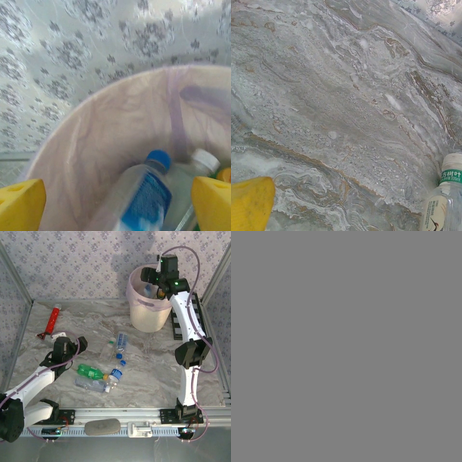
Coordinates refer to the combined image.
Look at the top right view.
1. how much do we translate the arm in the plane perpendicular to the gripper's axis to target the green-labelled bottle near (447, 192)
Right 0.098 m, down 0.112 m.
2. Determine if the end effector, advanced 0.06 m along its pointing direction, would still be short of the green-labelled bottle near (447, 192).
Yes.
